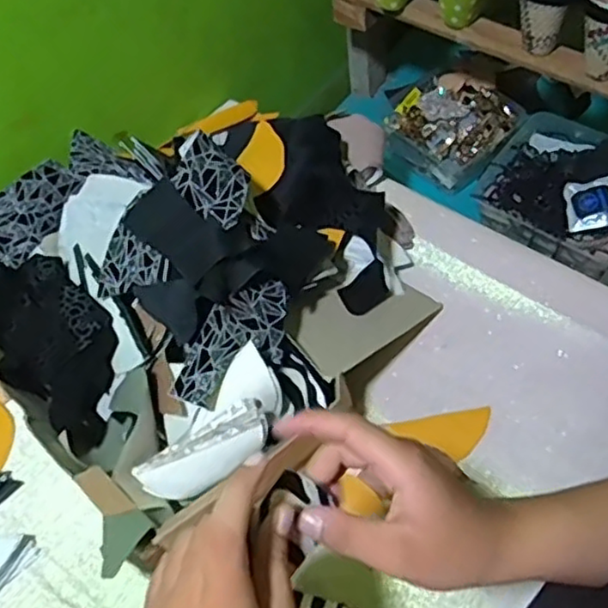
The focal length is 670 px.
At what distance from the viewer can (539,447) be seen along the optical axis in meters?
0.606

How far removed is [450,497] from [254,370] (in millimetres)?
194

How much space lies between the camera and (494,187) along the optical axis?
0.841 metres

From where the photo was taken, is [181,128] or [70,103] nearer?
[70,103]

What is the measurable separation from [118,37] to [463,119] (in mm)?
462

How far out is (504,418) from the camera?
0.622 m

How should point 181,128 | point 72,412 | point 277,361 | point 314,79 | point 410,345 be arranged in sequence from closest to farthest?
point 277,361
point 72,412
point 410,345
point 181,128
point 314,79

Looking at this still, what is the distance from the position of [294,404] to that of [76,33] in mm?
403

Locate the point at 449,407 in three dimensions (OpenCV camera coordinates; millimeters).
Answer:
(139, 96, 639)

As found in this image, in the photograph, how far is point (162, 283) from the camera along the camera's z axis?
0.570 meters

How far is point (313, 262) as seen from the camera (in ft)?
2.016

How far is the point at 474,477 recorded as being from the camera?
608 mm

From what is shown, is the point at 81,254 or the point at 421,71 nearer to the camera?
the point at 81,254

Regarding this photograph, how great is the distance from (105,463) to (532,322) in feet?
1.367

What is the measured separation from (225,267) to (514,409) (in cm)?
30.1

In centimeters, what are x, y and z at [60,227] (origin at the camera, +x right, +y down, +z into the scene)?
(-23.0, -7.6, 65.1)

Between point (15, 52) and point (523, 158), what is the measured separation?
24.49 inches

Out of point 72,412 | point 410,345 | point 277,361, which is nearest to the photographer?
point 277,361

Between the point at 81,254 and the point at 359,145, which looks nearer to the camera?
the point at 81,254

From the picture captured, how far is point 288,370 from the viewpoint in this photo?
1.800 ft

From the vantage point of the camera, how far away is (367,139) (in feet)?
2.384

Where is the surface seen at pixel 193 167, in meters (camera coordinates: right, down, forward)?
(-0.089, -0.113, 0.542)

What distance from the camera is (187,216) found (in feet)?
1.799
